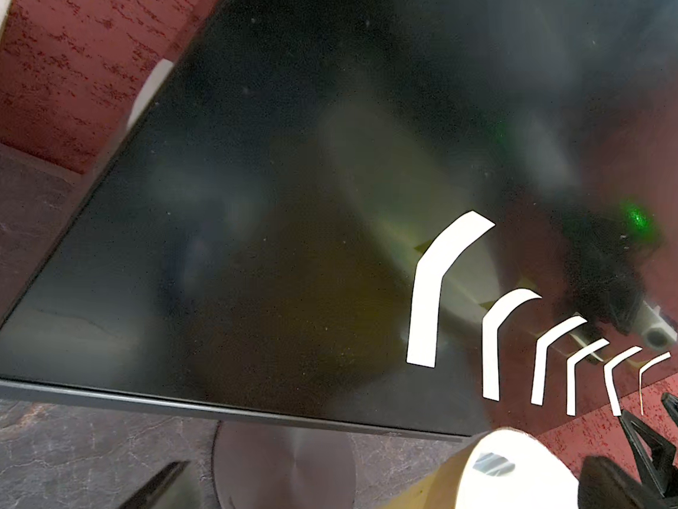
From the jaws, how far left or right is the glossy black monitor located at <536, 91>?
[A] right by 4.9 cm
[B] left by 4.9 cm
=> [A] right by 4.9 cm
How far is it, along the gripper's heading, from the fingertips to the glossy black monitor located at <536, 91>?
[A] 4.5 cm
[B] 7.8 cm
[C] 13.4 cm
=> [B] 7.8 cm
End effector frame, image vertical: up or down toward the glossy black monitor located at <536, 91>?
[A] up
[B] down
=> [A] up
